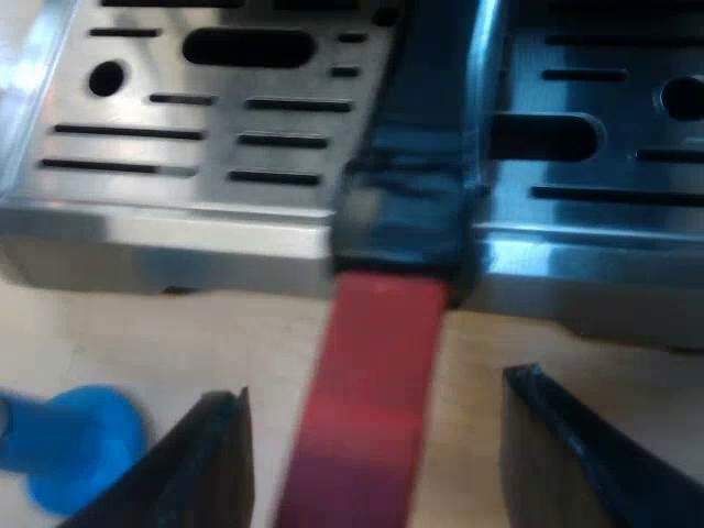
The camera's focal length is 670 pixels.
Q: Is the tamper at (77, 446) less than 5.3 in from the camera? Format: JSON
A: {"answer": false}
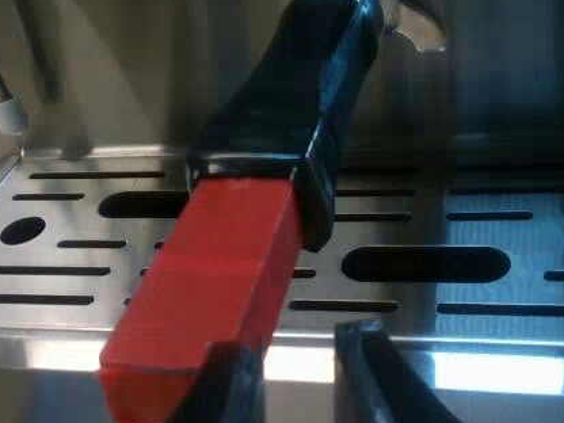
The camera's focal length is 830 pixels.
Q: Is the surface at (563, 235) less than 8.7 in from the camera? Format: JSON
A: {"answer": false}
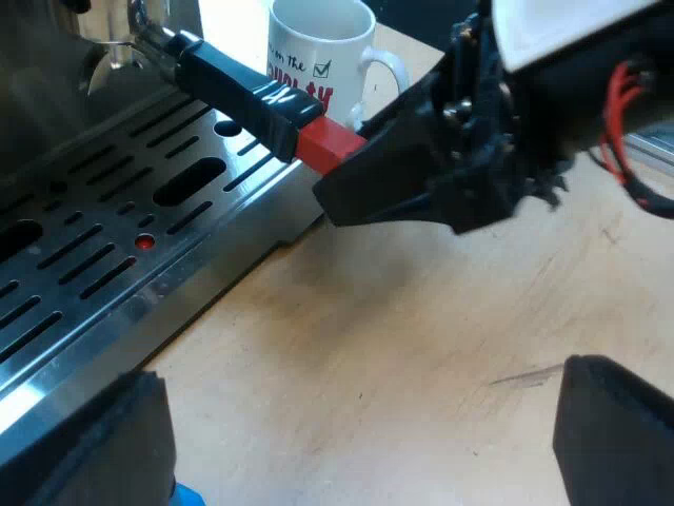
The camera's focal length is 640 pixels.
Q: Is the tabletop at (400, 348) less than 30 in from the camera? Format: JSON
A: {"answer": true}
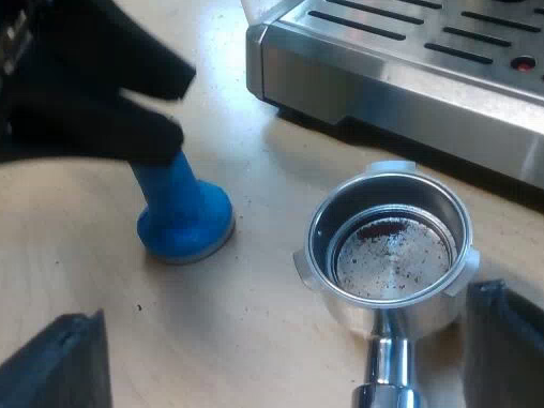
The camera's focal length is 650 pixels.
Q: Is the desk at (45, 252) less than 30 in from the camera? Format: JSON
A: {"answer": true}
